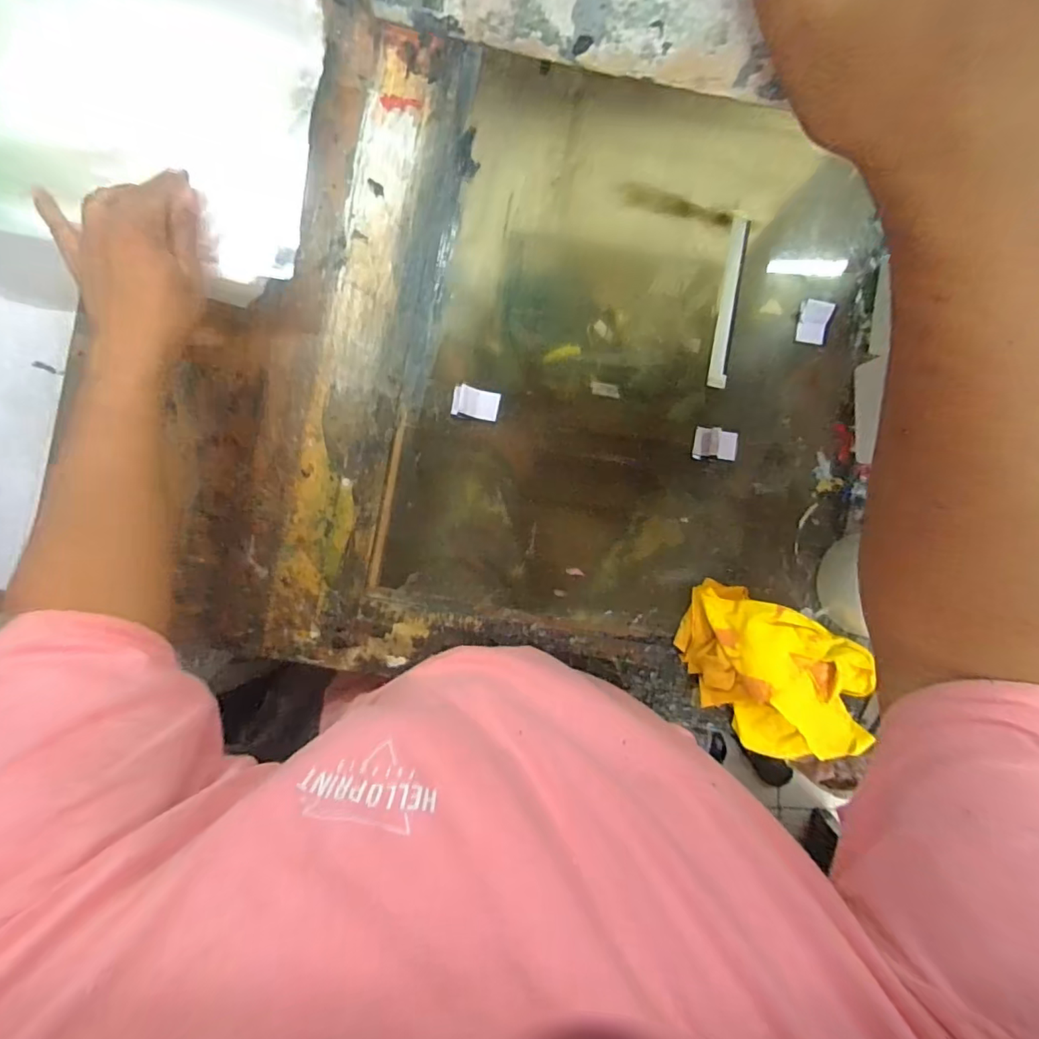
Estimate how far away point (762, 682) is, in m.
0.45
